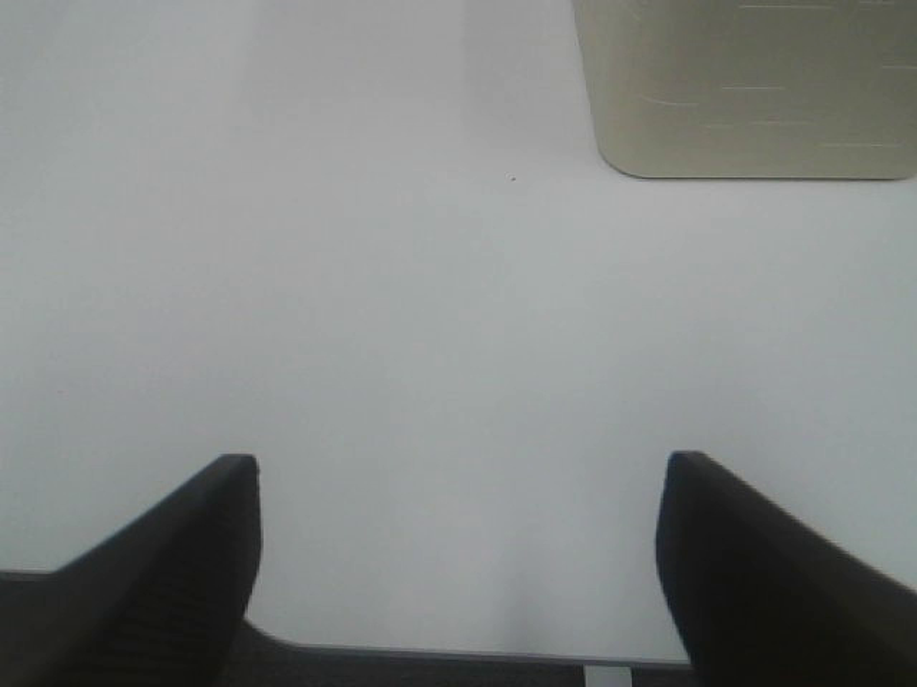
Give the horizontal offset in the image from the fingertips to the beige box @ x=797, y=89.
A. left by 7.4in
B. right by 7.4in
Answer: B. right by 7.4in
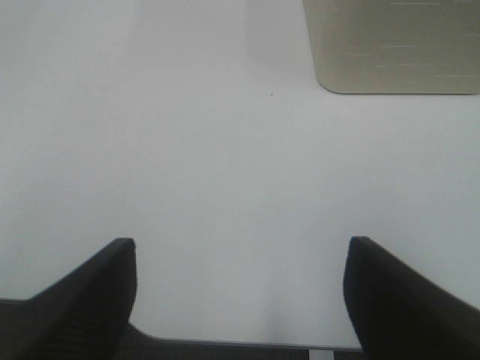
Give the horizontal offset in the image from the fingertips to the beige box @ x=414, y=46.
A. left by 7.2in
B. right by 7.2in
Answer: B. right by 7.2in
